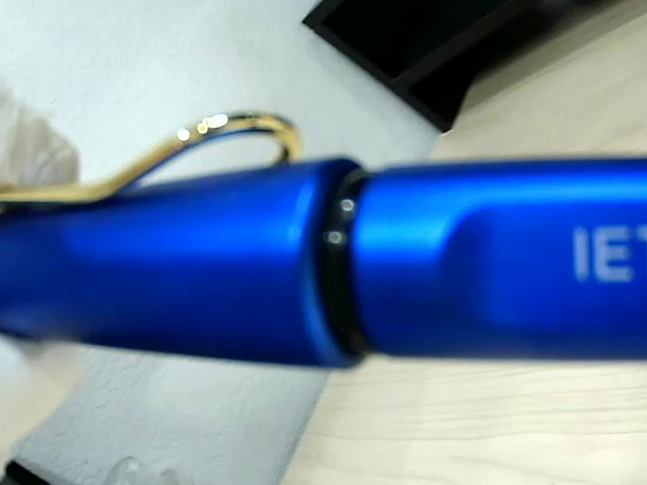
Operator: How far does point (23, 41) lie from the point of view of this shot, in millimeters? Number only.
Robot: 345
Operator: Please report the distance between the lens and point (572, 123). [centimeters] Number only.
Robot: 30.1
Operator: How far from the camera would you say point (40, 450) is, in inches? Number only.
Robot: 11.8
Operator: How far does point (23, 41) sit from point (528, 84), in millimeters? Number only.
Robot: 302
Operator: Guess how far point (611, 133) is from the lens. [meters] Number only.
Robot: 0.270
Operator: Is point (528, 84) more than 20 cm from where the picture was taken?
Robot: yes
